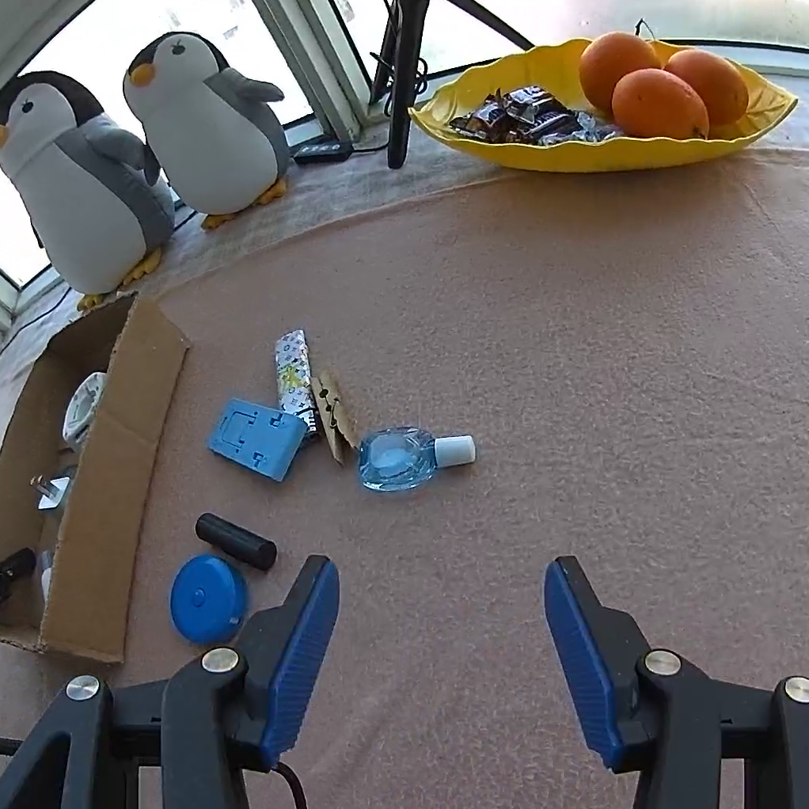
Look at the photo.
Looking through the camera, how would the small blue bottle at (x=400, y=457) have to move, left/right, up/down and forward/back, to end up at the yellow fruit bowl at (x=549, y=67)?
A. 118mm left, 347mm down, 111mm forward
B. 118mm right, 347mm up, 111mm forward
C. 118mm left, 347mm up, 111mm forward
D. 118mm right, 347mm down, 111mm forward
B
Starting from the box at (x=127, y=339), which way in the image do you go to reach the yellow fruit bowl at (x=549, y=67): up or down?
A. down
B. up
B
Compared with the yellow fruit bowl at (x=549, y=67), which side is the box at (x=127, y=339) on in the image, left or right?
A. left
B. right
A
Does the small blue bottle exceed the width that fits between gripper fingers opened to 40mm?
A. Yes
B. No
B
